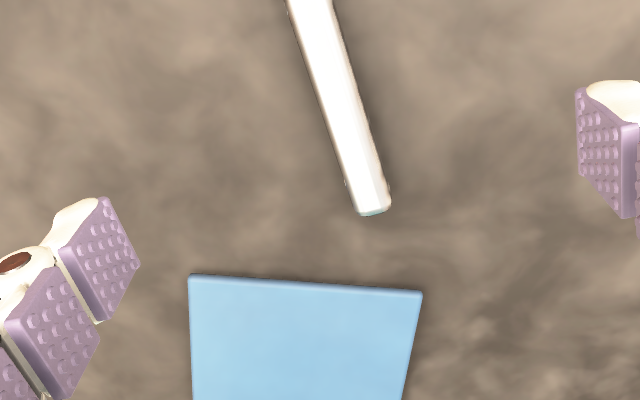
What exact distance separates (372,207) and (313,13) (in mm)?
87

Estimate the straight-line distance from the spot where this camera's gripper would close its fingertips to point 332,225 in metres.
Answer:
0.136

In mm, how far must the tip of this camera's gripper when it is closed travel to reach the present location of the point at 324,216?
133

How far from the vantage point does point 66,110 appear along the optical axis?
25.8cm

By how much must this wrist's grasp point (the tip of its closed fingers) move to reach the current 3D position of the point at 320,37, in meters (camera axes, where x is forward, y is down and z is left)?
(0.072, -0.057, 0.004)

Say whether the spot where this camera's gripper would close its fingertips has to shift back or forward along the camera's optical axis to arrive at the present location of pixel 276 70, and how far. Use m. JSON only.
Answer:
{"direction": "forward", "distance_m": 0.097}

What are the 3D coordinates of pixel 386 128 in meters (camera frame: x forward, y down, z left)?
(0.259, -0.031, -0.029)

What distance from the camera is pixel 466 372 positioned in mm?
332

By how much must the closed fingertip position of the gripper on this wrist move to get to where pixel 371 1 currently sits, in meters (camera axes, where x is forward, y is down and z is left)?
(0.083, -0.074, -0.016)

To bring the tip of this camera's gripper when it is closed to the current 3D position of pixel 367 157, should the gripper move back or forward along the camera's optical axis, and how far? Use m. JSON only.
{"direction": "forward", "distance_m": 0.097}

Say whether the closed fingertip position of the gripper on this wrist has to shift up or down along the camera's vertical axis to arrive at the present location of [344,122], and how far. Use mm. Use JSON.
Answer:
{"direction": "up", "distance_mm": 27}

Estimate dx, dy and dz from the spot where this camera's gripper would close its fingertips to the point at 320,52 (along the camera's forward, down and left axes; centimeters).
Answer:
(7.5, -5.2, 0.4)

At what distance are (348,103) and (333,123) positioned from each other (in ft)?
0.035

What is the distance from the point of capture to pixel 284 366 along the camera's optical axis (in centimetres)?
32.4

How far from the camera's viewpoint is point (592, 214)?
0.279m

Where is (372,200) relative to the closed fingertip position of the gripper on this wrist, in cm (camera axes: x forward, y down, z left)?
(10.7, 0.5, -1.8)

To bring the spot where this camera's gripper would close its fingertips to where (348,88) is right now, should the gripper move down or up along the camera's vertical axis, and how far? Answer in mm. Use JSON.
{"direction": "up", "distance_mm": 39}

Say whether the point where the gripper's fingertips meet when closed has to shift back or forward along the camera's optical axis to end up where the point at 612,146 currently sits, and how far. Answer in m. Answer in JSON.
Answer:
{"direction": "back", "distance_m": 0.029}

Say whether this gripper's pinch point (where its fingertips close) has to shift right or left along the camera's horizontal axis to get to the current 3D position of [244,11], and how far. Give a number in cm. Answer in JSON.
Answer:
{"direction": "left", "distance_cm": 3.5}
